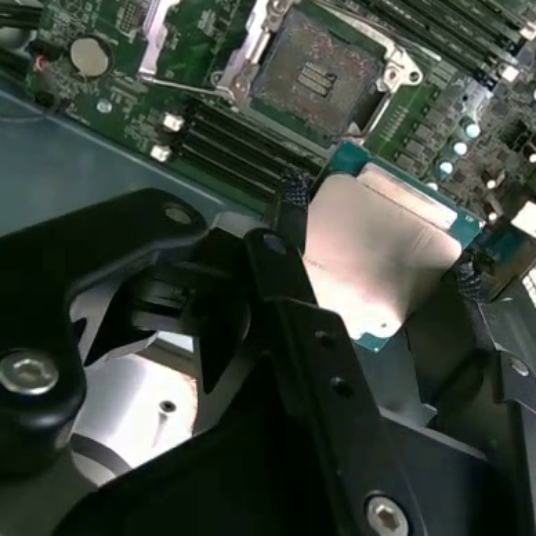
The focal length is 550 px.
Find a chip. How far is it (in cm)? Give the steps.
Location: (319, 78)
Edges: (269, 51), (368, 100)
Span in the image = √((368 − 269)² + (100 − 51)²) = 110 px
Physical span ≈ 6.0 cm
Depth = focal length × physical span / span in the image = 550 × 6.0 / 110 = 30.0 cm
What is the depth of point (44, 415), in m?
0.06
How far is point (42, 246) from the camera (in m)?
0.08
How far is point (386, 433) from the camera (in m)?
0.07
